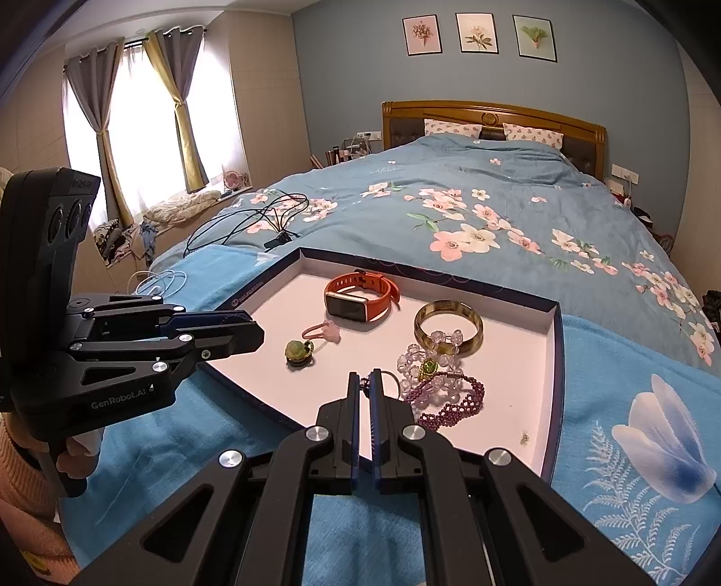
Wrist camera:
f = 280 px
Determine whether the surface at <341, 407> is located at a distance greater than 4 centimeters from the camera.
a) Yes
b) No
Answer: a)
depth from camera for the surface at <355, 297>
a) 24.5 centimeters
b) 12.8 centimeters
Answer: a)
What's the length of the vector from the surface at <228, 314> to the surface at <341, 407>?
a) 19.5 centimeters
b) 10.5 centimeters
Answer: b)
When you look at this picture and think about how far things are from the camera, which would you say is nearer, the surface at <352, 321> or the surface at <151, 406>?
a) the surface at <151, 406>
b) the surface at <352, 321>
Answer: a)
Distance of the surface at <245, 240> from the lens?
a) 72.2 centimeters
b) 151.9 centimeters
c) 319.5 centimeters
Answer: a)
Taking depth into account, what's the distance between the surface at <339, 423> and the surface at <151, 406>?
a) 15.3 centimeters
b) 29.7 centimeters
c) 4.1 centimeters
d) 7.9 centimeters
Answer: d)
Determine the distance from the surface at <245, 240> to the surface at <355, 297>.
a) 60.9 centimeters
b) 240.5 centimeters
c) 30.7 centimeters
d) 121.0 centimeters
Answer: a)
